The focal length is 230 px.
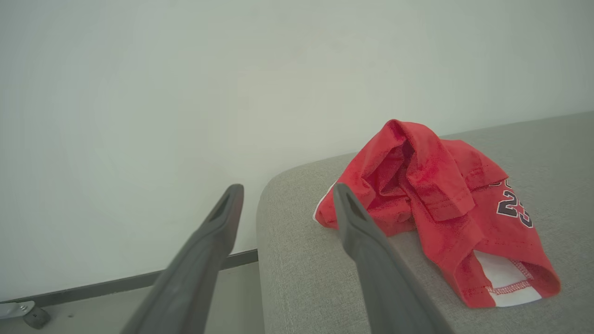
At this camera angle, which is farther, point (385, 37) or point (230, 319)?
point (230, 319)

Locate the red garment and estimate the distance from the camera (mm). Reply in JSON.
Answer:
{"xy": [431, 204], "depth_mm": 221}

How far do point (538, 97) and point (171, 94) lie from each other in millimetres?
902

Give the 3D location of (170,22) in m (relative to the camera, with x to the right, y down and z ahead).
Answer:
(-0.218, -0.279, 0.380)

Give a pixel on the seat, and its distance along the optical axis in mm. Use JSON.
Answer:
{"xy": [297, 279], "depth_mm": 263}

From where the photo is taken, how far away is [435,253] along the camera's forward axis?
210 millimetres

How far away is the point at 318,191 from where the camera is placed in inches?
14.85

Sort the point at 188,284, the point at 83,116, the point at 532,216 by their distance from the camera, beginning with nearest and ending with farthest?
the point at 188,284
the point at 532,216
the point at 83,116

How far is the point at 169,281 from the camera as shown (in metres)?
0.06

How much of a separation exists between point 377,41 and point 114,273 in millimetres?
907

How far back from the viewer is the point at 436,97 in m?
0.53

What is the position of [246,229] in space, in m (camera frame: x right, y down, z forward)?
(-0.144, 0.128, 0.648)

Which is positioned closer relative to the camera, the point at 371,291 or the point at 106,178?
the point at 371,291

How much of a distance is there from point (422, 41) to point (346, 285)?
0.51m

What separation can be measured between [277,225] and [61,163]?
49.9 centimetres

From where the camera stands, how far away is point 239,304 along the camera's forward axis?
610mm

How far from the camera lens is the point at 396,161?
0.764 feet

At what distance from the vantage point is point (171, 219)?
1.920 ft

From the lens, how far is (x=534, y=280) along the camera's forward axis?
189 millimetres
